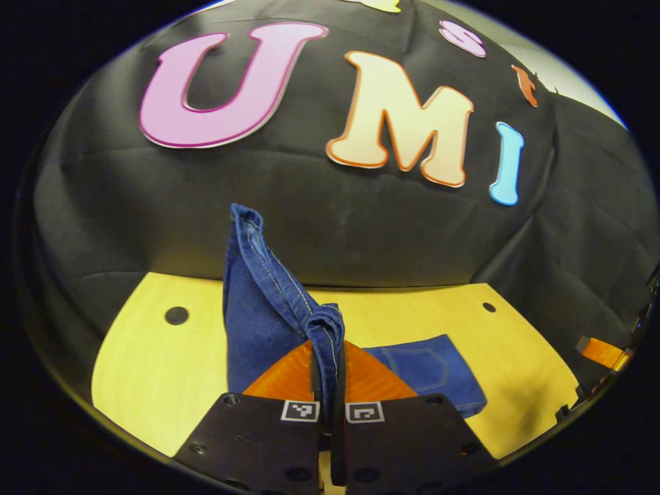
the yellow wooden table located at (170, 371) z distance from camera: 225 millimetres
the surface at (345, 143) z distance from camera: 350 millimetres
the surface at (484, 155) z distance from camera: 408 millimetres
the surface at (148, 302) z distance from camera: 332 millimetres
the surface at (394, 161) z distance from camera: 385 millimetres
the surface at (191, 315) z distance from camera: 352 millimetres
